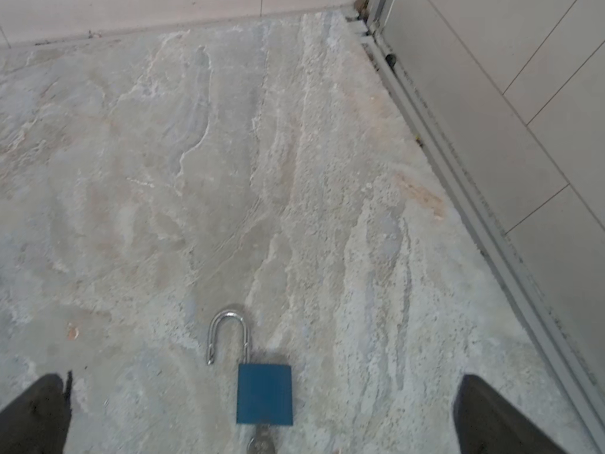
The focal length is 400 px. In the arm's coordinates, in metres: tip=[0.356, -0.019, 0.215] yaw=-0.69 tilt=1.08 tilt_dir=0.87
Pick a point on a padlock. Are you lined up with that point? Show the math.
Padlock: pixel (265, 403)
Spot straight below the gripper: (241, 445)
Offset right in the picture ≈ 0.016 m
Offset up in the picture ≈ 0.022 m
Picture right, in the arm's axes = (cos(yaw), sin(yaw)) = (cos(-0.69), sin(-0.69)) = (0.771, -0.637)
Picture up, in the arm's axes = (-sin(yaw), cos(yaw)) = (0.637, 0.771)
Move = offset right × picture right + offset up × picture up = 0.016 × (0.771, -0.637) + 0.022 × (0.637, 0.771) = (0.026, 0.007) m
New position = tip + move = (0.356, -0.019) + (0.026, 0.007) = (0.382, -0.012) m
Length of the move = √(0.026² + 0.007²) = 0.027 m
Lined up (within 0.02 m)? 0.027 ≥ 0.02, so no
